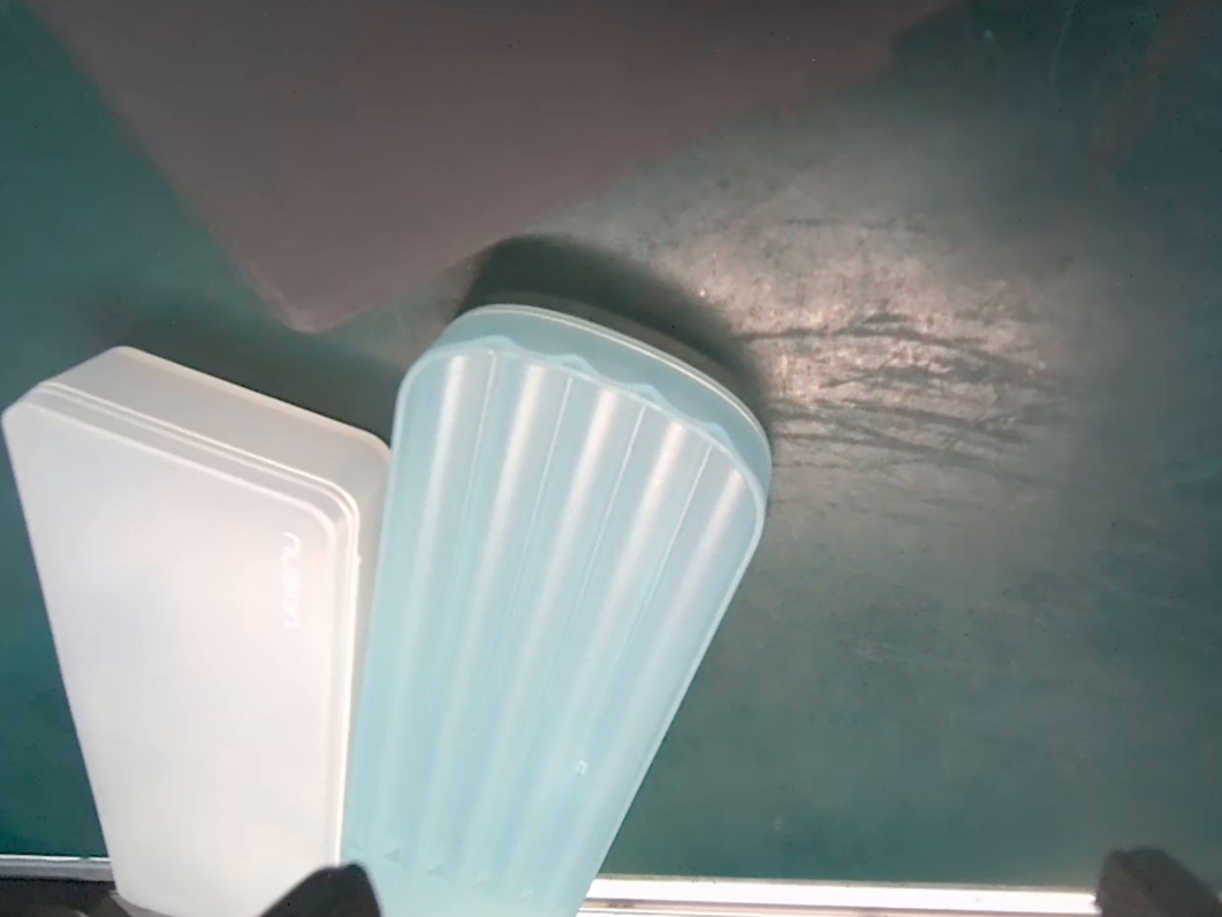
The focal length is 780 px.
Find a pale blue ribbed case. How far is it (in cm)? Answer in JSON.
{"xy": [582, 467], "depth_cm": 15.0}
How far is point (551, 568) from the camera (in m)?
0.164
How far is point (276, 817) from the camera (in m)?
0.217
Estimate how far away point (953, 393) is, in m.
0.154
